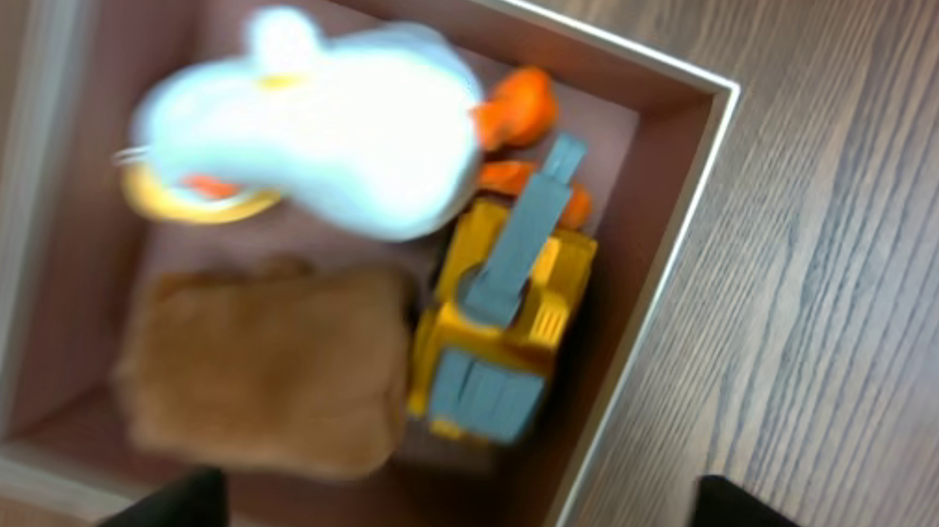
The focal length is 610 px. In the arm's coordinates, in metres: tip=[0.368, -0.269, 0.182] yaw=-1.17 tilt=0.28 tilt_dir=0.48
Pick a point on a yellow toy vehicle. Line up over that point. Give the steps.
Yellow toy vehicle: at (514, 277)
Spot straight below the gripper: (467, 323)
Error right in the picture ≈ 0.015 m
Error up in the picture ≈ 0.018 m
Picture right, in the arm's axes = (cos(yaw), sin(yaw)) = (cos(-1.17), sin(-1.17)) = (0.390, -0.921)
Picture up, in the arm's axes = (-sin(yaw), cos(yaw)) = (0.921, 0.390)
Move = error right × picture right + error up × picture up = 0.015 × (0.390, -0.921) + 0.018 × (0.921, 0.390) = (0.022, -0.007) m
Goal = tip + move = (0.368, -0.269) + (0.022, -0.007) = (0.390, -0.276) m
Length of the move = √(0.022² + (-0.007)²) = 0.023 m
Lined up to begin with (within 0.02 m)? 0.023 ≥ 0.02, so no
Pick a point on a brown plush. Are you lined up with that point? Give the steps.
Brown plush: at (262, 372)
Spot straight below the gripper: (467, 323)
Error right in the picture ≈ -0.069 m
Error up in the picture ≈ -0.015 m
Picture right, in the arm's axes = (cos(yaw), sin(yaw)) = (cos(-1.17), sin(-1.17)) = (0.390, -0.921)
Picture up, in the arm's axes = (-sin(yaw), cos(yaw)) = (0.921, 0.390)
Move = error right × picture right + error up × picture up = -0.069 × (0.390, -0.921) + (-0.015) × (0.921, 0.390) = (-0.041, 0.058) m
Goal = tip + move = (0.368, -0.269) + (-0.041, 0.058) = (0.327, -0.211) m
Length of the move = √((-0.041)² + 0.058²) = 0.071 m
Lined up (within 0.02 m)? 0.071 ≥ 0.02, so no
